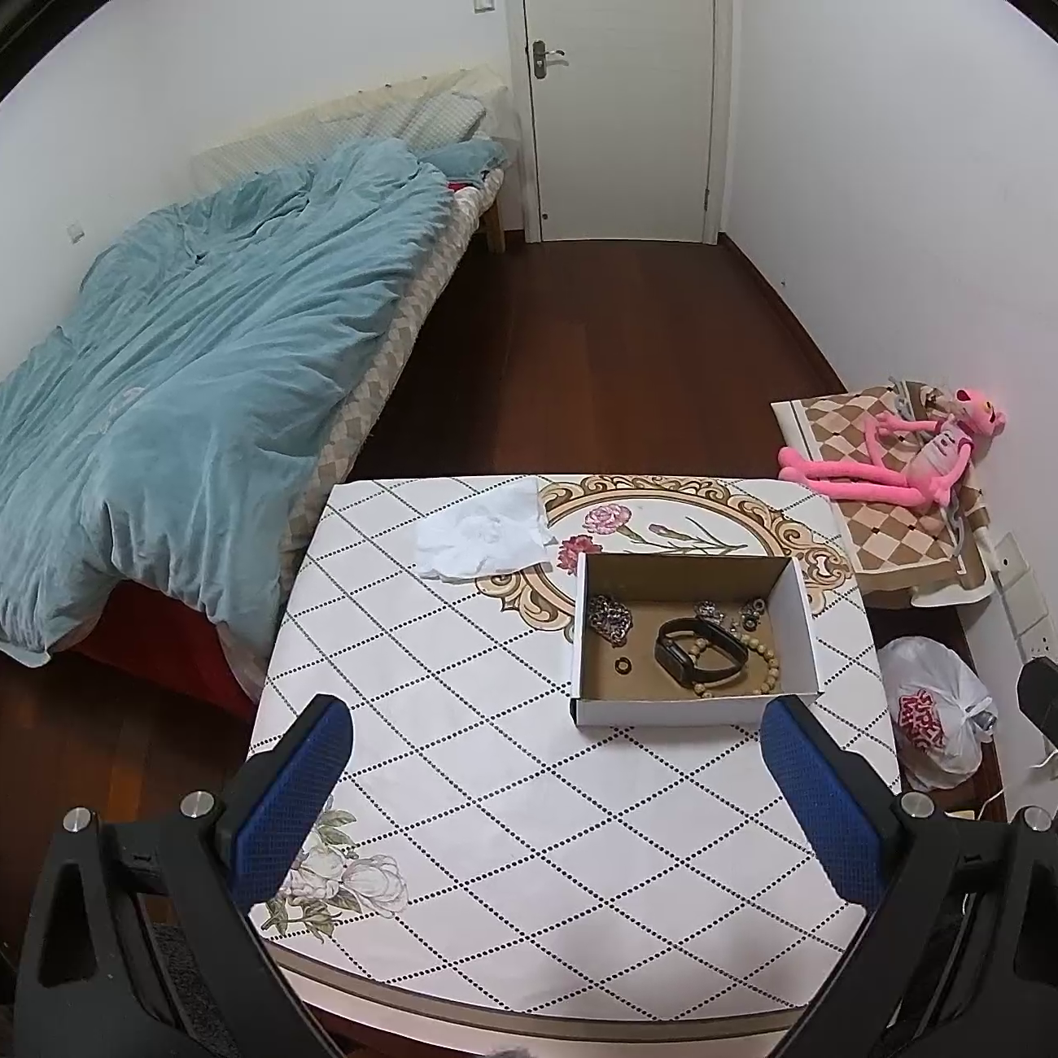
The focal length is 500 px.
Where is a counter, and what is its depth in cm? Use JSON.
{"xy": [469, 774], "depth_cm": 36.0}
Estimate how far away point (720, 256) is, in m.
1.956
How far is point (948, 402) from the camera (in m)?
0.722
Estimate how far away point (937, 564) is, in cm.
68.9
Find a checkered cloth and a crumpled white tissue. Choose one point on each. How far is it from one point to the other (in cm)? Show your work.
Checkered cloth: pixel (876, 546), depth ≈ 73.5 cm
Crumpled white tissue: pixel (482, 534), depth ≈ 48.5 cm
Offset in the image plane ≈ 62.8 cm
Depth offset = 73.5 − 48.5 = 25.0 cm
Total distance = √(offset in the image plane² + depth offset²) = √(62.8² + 25.0²) = 67.6 cm
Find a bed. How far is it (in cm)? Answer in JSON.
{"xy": [168, 391], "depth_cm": 41.1}
